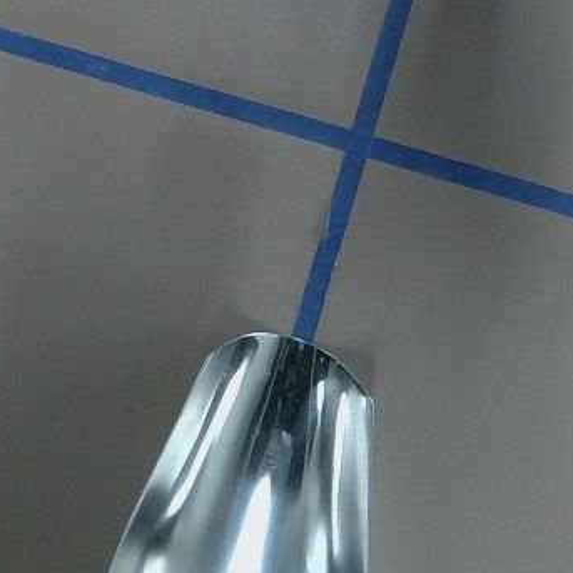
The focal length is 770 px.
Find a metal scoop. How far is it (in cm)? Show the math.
Location: (256, 495)
Edge pixels: (159, 460), (371, 460)
Apparent size = 371 - 159 = 212 px
Physical size ≈ 8.6 cm
Distance from the camera = focal length · physical size / apparent size = 770 · 8.6 / 212 = 31.2 cm
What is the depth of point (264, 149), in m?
0.339
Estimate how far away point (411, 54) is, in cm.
34.3
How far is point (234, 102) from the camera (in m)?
0.340
